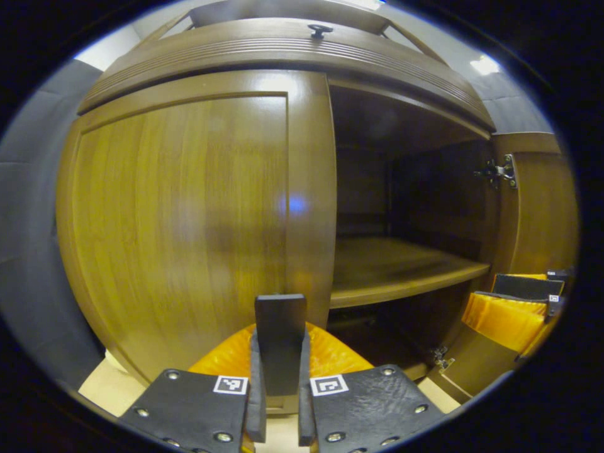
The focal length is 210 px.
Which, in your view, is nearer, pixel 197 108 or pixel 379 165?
pixel 197 108

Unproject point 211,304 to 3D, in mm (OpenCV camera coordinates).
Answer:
(-75, 76, 147)

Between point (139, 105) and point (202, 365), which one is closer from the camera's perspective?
point (202, 365)

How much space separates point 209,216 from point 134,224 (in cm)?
7.2

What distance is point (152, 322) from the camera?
0.14 meters

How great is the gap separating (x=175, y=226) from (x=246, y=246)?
61 millimetres

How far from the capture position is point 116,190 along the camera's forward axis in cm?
11.9

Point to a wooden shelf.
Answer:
[398, 267]

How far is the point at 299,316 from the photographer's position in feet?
0.37

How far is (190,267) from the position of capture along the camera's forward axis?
0.14 m

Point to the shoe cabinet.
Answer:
(279, 56)

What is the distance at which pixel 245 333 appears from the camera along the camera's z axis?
0.12m

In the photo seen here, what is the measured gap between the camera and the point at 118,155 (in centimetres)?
11.4

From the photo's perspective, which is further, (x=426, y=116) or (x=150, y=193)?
(x=426, y=116)

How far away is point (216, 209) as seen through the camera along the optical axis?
0.14 m

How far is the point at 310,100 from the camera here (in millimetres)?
140

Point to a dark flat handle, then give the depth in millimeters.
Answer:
[280,327], 109 millimeters

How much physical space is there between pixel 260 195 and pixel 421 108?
0.733 feet

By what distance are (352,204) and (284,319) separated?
45.4cm

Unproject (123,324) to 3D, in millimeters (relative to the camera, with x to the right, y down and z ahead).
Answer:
(-193, 126, 129)
